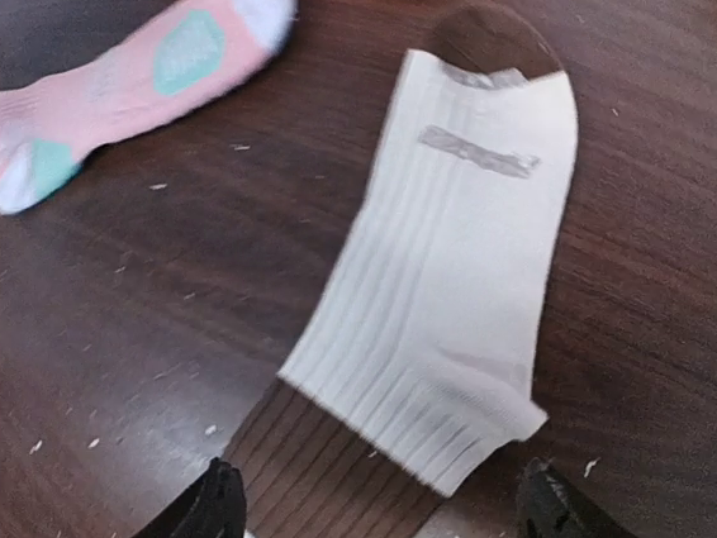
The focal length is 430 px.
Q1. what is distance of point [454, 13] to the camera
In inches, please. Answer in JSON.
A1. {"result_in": 6.9}

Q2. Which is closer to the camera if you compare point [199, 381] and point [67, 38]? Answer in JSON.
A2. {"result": "point [199, 381]"}

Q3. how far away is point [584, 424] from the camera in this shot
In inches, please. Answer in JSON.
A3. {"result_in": 5.2}

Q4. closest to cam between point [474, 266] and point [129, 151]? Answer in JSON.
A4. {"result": "point [474, 266]"}

